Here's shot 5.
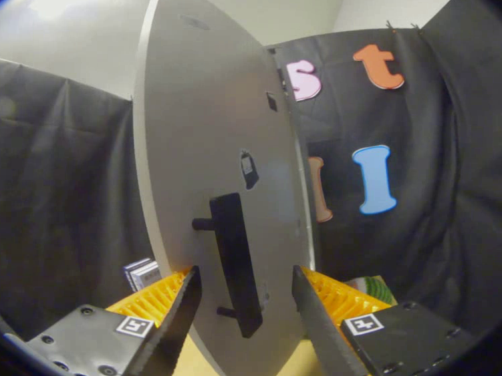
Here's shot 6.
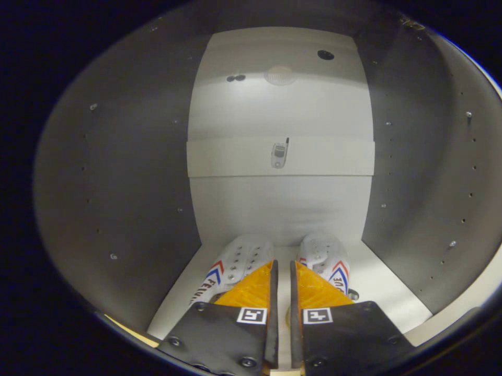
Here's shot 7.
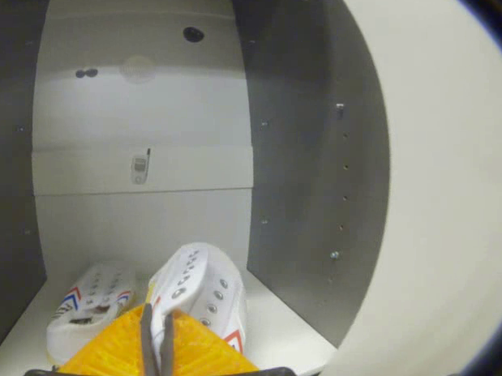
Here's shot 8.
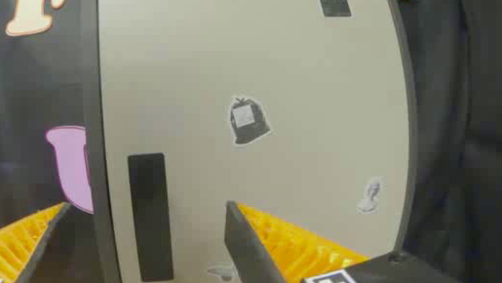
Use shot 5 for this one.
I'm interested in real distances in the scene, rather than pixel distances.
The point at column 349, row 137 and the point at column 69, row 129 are 48.7 inches apart.
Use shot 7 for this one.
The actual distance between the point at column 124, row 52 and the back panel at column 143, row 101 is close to 4.2 inches.
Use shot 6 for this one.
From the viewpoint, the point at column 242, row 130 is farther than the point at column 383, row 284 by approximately 5.0 inches.
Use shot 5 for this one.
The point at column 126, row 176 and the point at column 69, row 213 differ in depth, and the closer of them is the point at column 69, row 213.
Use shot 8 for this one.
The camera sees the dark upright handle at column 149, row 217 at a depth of 9.9 inches.
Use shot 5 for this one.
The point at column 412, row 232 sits 27.8 inches from the camera.
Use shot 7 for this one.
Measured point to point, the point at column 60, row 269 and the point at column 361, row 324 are 16.5 inches apart.
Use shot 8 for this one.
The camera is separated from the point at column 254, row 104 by 10.8 inches.
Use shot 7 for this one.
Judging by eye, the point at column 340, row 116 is 9.4 inches from the camera.
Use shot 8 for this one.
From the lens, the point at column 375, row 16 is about 12.5 inches away.
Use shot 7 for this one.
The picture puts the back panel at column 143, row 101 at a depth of 14.1 inches.
